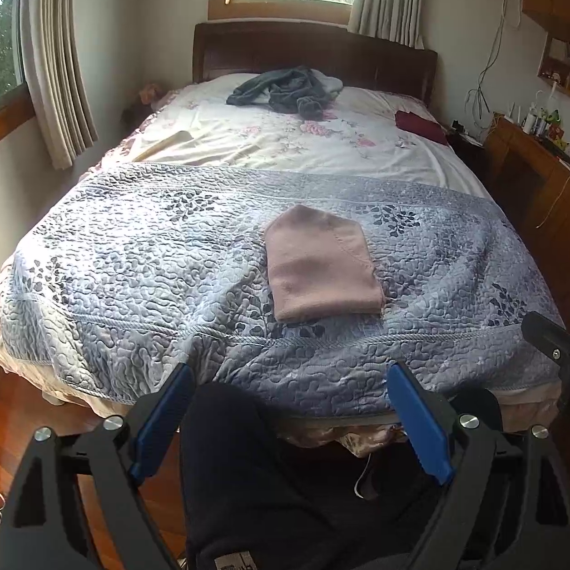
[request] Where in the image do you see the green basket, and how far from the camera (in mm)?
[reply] I can't answer that: there isn't a green basket in the photo.
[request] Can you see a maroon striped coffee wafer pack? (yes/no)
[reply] No.
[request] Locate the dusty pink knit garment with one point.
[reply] (321, 266)
